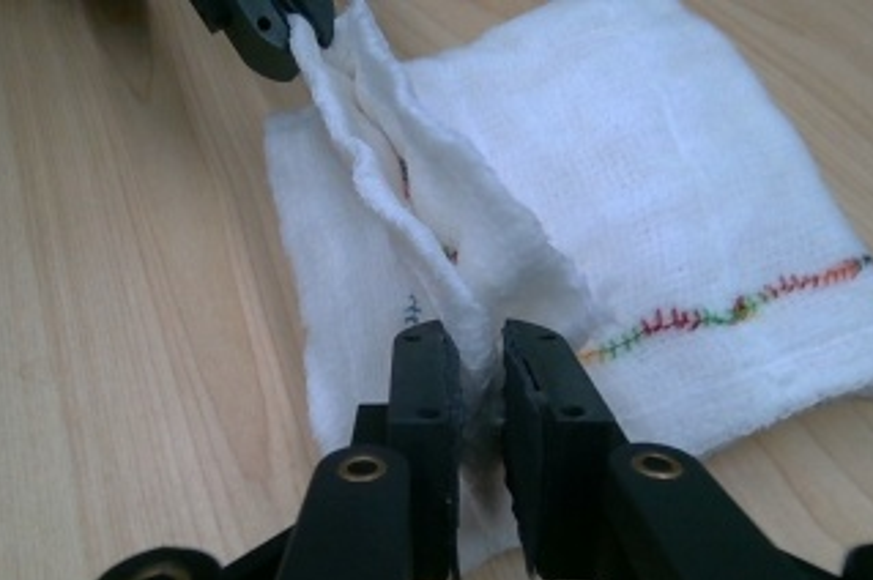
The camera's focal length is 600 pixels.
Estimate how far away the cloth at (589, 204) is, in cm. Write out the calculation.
True size ≈ 12.8 cm
Endpoints: (307, 326), (787, 120)
Size in the image = sqrt((787 - 307)^2 + (326 - 120)^2) = 522 px
Depth = focal length * true size / size in the image = 600 * 12.8 / 522 = 14.7 cm
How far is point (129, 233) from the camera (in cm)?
16.9
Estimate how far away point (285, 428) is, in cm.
13.9
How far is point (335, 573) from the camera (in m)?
0.052
